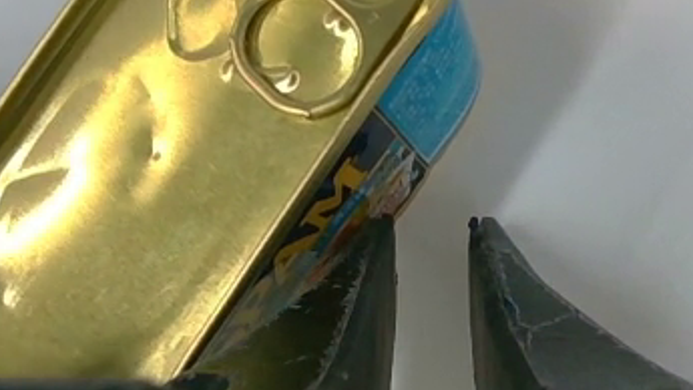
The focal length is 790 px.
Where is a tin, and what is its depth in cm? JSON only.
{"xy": [254, 81], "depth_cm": 11.2}
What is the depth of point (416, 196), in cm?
15.8
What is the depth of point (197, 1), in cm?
11.9
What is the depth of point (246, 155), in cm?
11.2
